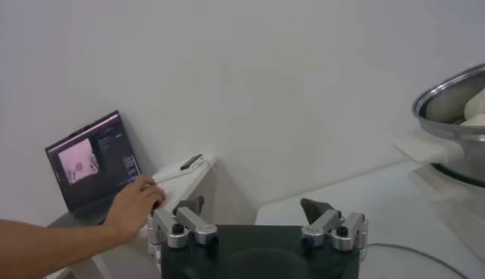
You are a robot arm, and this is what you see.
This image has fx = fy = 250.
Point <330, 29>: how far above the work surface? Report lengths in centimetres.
38.2
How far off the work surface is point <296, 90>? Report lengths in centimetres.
28.3
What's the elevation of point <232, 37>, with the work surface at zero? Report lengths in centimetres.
47.5
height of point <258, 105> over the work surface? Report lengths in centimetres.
28.7
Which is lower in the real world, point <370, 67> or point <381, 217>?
point <381, 217>
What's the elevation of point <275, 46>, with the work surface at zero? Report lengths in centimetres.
40.4
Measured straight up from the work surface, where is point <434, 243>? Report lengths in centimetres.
0.0
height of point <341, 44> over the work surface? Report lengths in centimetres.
33.8
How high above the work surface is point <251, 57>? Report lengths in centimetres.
40.7
